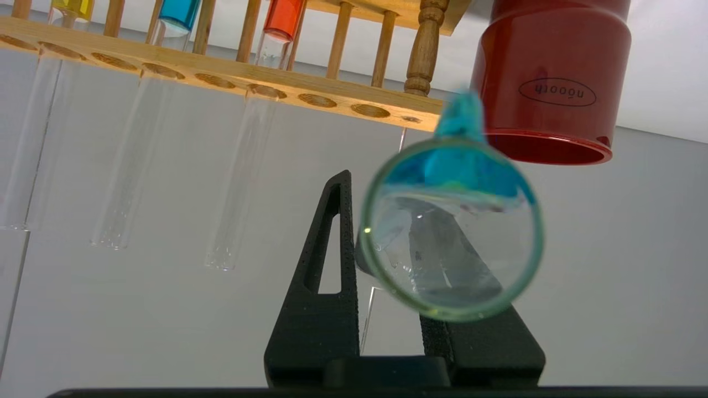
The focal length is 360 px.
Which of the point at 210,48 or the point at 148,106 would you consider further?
the point at 210,48

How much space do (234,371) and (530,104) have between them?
15.92 inches

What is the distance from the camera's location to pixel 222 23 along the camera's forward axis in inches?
13.03

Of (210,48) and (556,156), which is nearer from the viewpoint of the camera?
(556,156)

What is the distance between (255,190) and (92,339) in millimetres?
251

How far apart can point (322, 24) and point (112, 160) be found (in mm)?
284

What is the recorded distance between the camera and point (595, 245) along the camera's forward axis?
41.1 centimetres

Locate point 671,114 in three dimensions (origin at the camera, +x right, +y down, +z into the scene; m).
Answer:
(0.311, -0.079, 0.342)

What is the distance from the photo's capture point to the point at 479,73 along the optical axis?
20.4cm

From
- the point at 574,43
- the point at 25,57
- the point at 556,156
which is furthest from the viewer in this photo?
the point at 25,57

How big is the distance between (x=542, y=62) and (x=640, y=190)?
34.2cm

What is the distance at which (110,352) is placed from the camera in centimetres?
40.2

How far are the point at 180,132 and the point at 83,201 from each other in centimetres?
13.4

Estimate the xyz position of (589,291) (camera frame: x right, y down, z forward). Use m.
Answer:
(0.279, 0.111, 0.412)

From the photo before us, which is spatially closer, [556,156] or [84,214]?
[556,156]

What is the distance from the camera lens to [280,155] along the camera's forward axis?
40.1 centimetres

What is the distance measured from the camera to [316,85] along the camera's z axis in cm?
18.4

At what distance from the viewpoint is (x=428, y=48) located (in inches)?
7.66

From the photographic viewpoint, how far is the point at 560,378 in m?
0.41

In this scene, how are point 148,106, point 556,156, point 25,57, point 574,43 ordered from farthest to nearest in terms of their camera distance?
point 25,57 → point 556,156 → point 148,106 → point 574,43

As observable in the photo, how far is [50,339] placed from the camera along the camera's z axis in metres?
0.40

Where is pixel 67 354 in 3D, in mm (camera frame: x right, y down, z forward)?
(-320, 178, 400)

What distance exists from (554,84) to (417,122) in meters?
0.07
